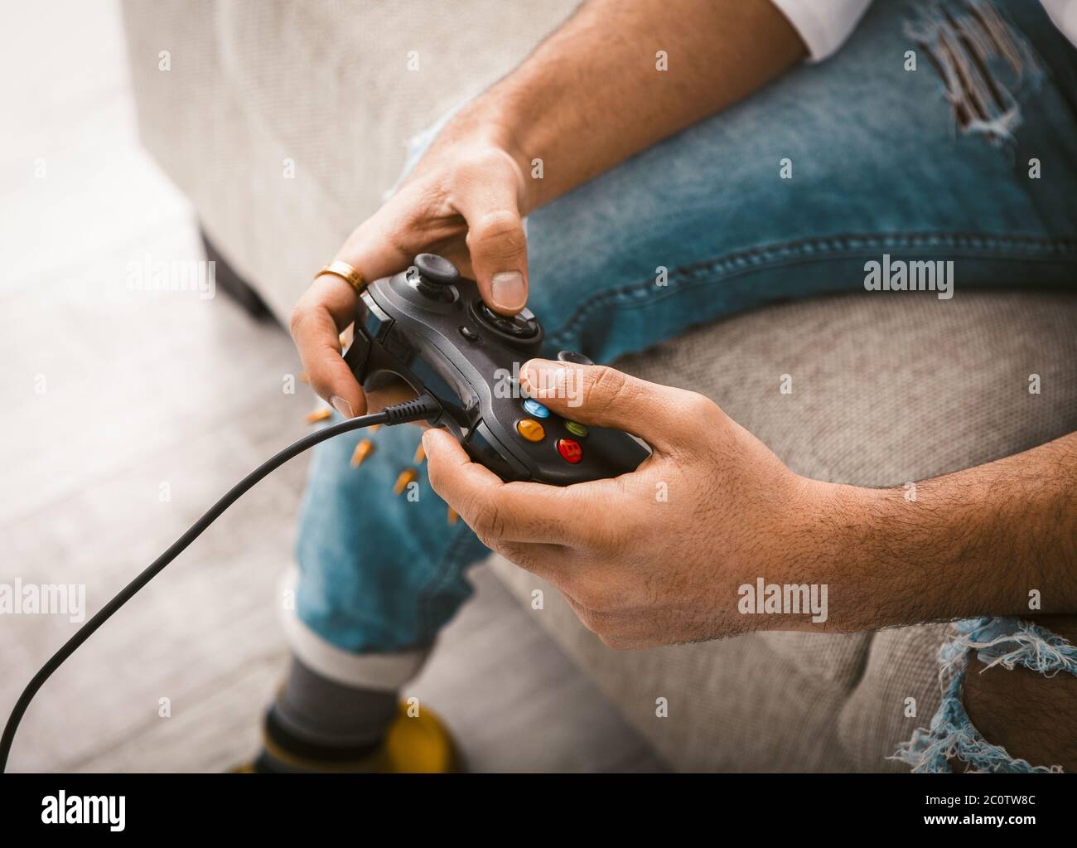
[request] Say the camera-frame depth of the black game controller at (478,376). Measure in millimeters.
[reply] Close to 650 mm.
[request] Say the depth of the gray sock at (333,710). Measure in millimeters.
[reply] Close to 850 mm.
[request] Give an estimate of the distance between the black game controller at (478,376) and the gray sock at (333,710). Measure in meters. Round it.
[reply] approx 0.29 m
